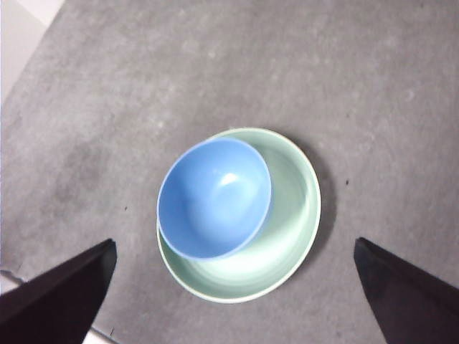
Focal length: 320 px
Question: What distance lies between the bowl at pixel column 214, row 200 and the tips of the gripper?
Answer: Roughly 27.4 cm.

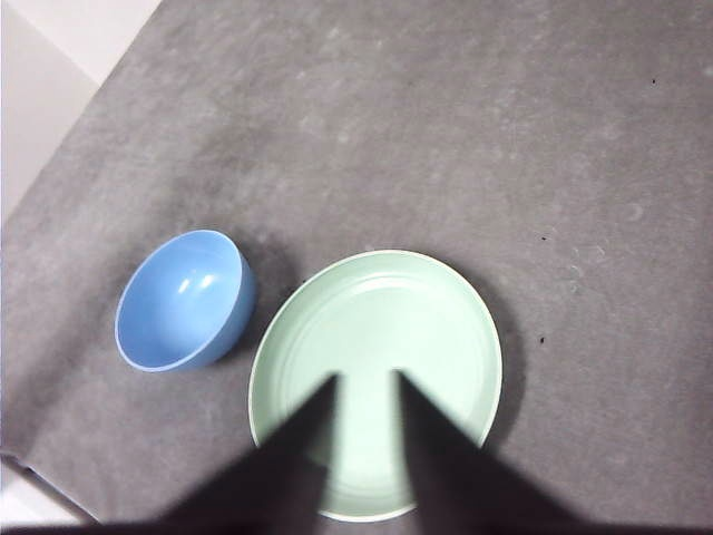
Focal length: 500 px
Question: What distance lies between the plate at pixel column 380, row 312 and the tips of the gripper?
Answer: Roughly 29.1 cm.

